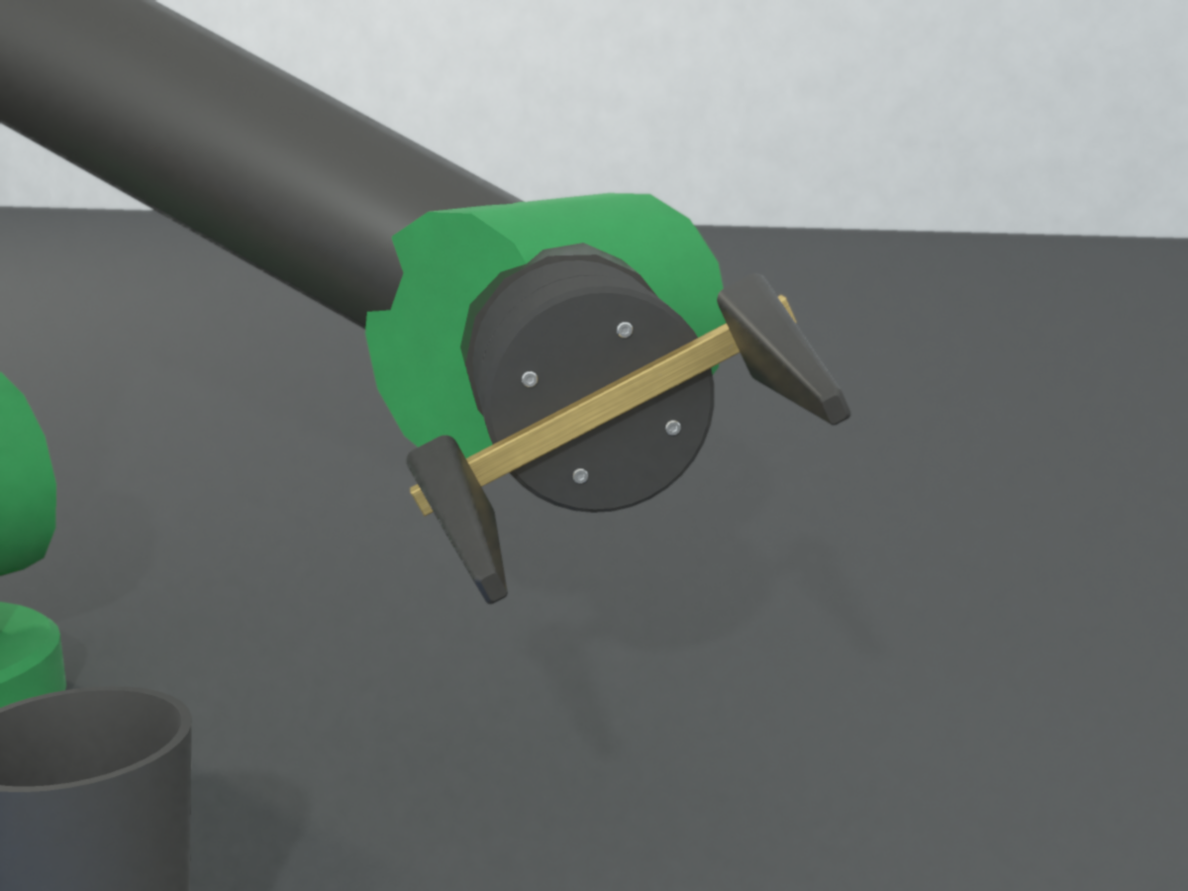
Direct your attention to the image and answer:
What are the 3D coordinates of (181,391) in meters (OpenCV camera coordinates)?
(-0.414, -0.054, 1.407)

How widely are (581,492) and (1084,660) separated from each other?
0.37 meters

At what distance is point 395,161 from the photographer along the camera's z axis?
0.56m

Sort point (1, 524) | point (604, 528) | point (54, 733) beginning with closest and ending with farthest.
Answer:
1. point (54, 733)
2. point (1, 524)
3. point (604, 528)

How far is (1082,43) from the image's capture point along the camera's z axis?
262.7cm

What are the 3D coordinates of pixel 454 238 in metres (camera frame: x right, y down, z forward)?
(-0.052, -0.078, 0.527)

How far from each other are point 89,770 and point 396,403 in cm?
19.2

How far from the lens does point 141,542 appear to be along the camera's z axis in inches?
36.65

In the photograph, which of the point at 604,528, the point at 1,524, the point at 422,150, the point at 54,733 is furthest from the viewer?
the point at 604,528

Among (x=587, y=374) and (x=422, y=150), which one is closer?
(x=587, y=374)

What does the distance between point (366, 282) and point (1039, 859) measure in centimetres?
34.2

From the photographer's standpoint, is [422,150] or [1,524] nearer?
[422,150]

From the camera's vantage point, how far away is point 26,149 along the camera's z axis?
387.4 cm

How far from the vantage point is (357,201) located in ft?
1.81

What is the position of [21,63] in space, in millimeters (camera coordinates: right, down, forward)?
(-233, -155, 570)

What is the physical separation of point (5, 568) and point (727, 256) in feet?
6.24

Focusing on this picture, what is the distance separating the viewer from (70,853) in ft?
1.24

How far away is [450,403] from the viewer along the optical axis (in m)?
0.55

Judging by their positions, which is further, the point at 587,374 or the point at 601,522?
the point at 601,522

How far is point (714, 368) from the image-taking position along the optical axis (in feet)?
1.96

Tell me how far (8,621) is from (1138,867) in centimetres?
52.8

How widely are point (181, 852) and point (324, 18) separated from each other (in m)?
3.20

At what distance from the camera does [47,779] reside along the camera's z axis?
431 mm
